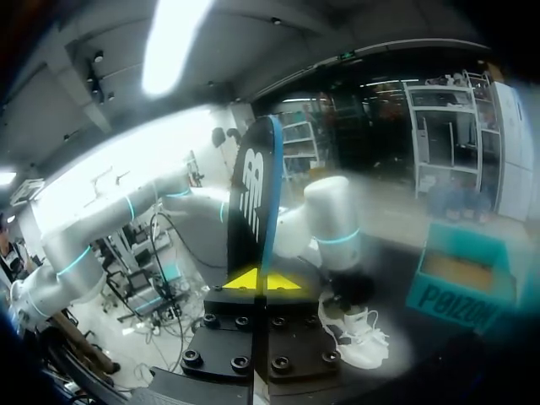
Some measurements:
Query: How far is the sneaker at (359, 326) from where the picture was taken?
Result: about 1.0 feet
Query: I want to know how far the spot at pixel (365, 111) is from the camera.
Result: about 9.9 feet
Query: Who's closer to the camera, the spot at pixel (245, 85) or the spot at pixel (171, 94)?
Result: the spot at pixel (171, 94)
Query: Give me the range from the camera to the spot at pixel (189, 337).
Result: about 3.8 feet
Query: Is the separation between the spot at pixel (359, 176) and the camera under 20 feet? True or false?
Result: true
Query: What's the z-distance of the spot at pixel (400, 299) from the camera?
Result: about 1.3 feet
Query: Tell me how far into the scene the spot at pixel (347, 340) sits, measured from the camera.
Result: about 1.0 feet
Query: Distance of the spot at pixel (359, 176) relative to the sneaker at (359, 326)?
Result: about 12.9 feet
